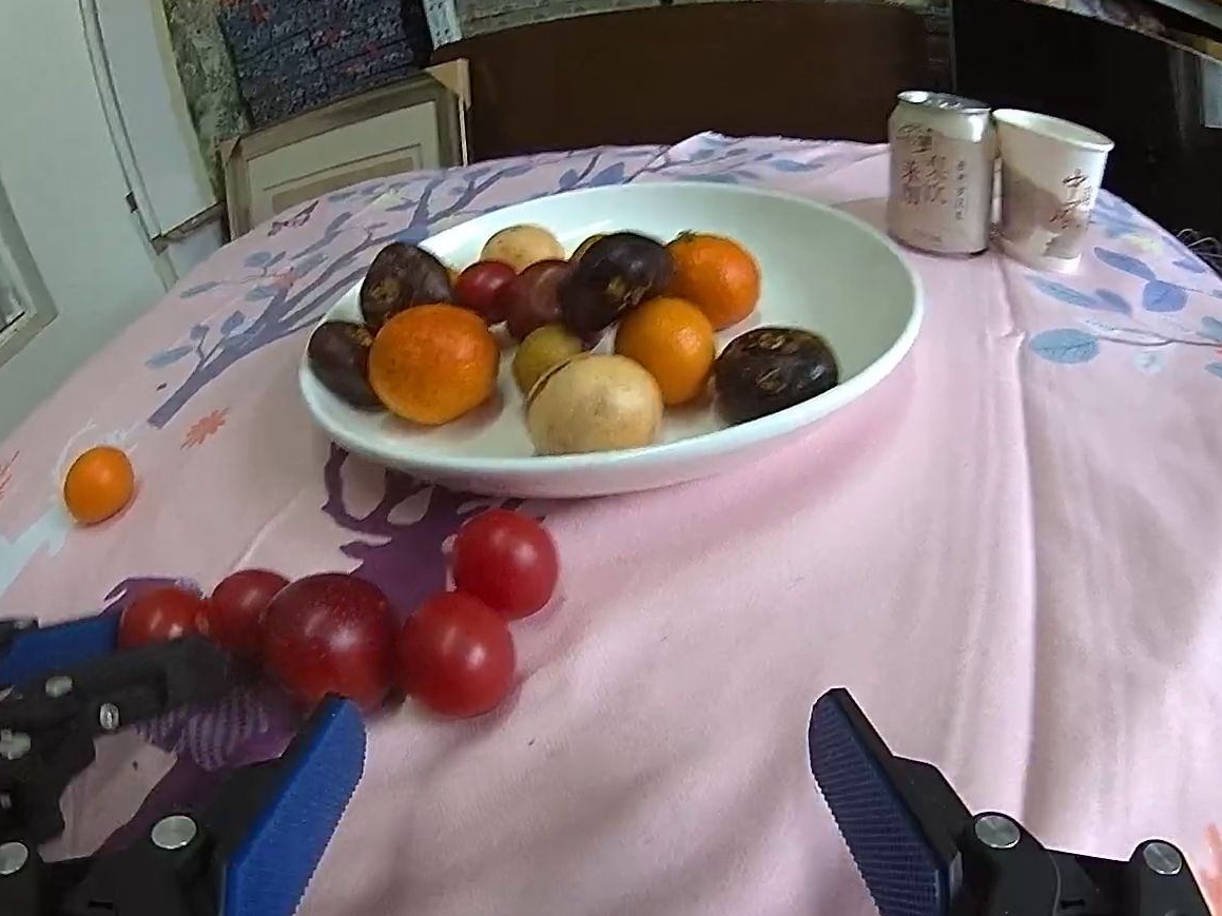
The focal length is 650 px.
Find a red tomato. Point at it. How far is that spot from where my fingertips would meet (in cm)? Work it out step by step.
Where the fingertips would meet: pixel (594, 705), depth ≈ 12.9 cm
Red tomato: pixel (453, 646), depth ≈ 14.7 cm
Forward = object depth - fingertip depth = 14.7 - 12.9 = 1.8 cm
Right of the fingertips ≈ -3.2 cm
Down from the fingertips ≈ -0.9 cm
Distance = sqrt(forward^2 + right^2 + down^2) = sqrt(1.8^2 + (-3.2)^2 + (-0.9)^2) = 3.8 cm
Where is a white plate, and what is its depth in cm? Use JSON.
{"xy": [834, 275], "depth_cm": 26.3}
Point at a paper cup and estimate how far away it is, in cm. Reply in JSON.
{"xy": [1050, 161], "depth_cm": 23.5}
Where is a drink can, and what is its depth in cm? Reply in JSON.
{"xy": [939, 133], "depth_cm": 26.1}
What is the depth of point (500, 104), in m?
1.021
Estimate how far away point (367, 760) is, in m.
0.154
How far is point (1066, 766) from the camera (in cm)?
11.4
